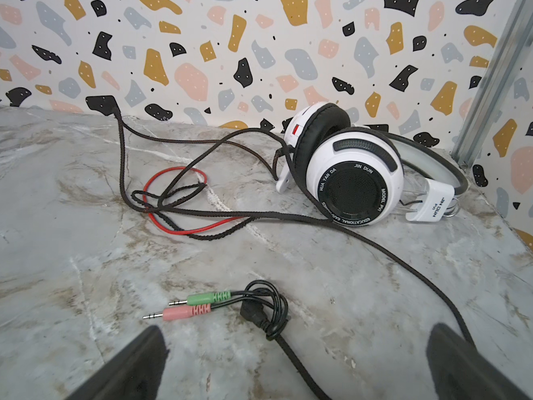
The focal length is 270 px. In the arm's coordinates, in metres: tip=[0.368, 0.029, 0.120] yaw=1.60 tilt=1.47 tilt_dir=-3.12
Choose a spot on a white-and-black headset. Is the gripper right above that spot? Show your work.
White-and-black headset: pixel (351, 178)
Where the gripper would land: below the picture
Offset right in the picture ≈ 0.057 m
Offset up in the picture ≈ 0.162 m
Picture right, in the arm's axes = (cos(yaw), sin(yaw)) = (cos(1.60), sin(1.60)) = (-0.029, 1.000)
Picture up, in the arm's axes = (-sin(yaw), cos(yaw)) = (-1.000, -0.029)
Move = offset right × picture right + offset up × picture up = 0.057 × (-0.029, 1.000) + 0.162 × (-1.000, -0.029) = (-0.164, 0.052) m
Target = tip + move = (0.368, 0.029) + (-0.164, 0.052) = (0.204, 0.081) m
Length of the move = √((-0.164)² + 0.052²) = 0.172 m
Lined up (within 0.02 m)? 0.172 ≥ 0.02, so no
